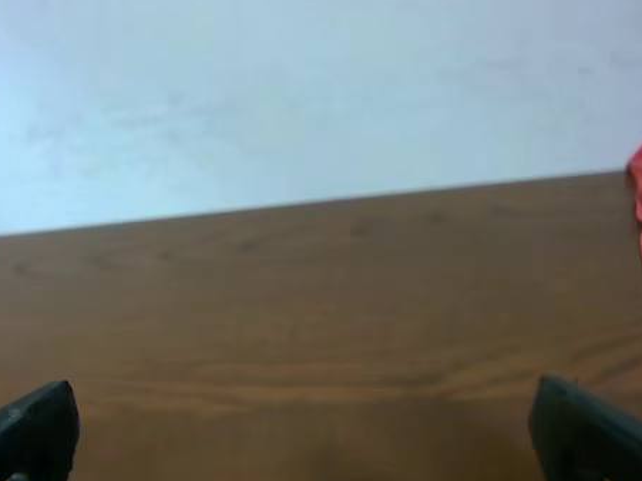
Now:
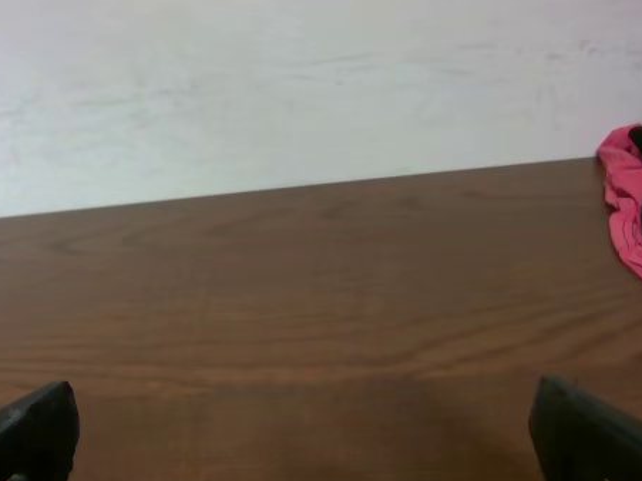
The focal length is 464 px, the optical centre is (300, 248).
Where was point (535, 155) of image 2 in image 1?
[564, 169]
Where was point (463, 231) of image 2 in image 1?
[491, 247]
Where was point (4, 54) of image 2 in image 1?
[47, 79]
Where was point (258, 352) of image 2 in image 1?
[293, 370]
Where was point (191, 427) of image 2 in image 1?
[232, 443]
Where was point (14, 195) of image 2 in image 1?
[55, 210]
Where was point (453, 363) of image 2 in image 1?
[483, 384]
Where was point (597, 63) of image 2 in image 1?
[628, 77]
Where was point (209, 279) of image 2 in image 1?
[244, 295]
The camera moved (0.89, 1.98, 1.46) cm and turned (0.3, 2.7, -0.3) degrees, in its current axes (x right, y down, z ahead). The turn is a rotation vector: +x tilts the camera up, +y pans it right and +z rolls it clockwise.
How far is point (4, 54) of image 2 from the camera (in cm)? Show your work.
Match in image 1: (47, 79)
Lens distortion: small
Without the rotation = (47, 79) rotated by (-0.3, -2.7, 0.3) degrees = (19, 76)
Parallax in y = 76 - 54 = 22 px
Pixels from centre = 76 - 248 = -172 px
Depth = (focal length * move down - pixels from centre * move ahead) / parallax = (464 * 1.98 - (-172) * 1.46) / 22 = (918.72 - (-251.12)) / 22 = 1169.84 / 22 = 53.2 cm
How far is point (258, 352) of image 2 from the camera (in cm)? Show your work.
Match in image 1: (293, 370)
Lens distortion: small
Without the rotation = (293, 370) rotated by (-0.3, -2.7, 0.3) degrees = (270, 373)
Parallax in y = 373 - 352 = 21 px
Pixels from centre = 373 - 248 = 125 px
Depth = (focal length * move down - pixels from centre * move ahead) / parallax = (464 * 1.98 - 125 * 1.46) / 21 = (918.72 - 182.5) / 21 = 736.22 / 21 = 35.1 cm
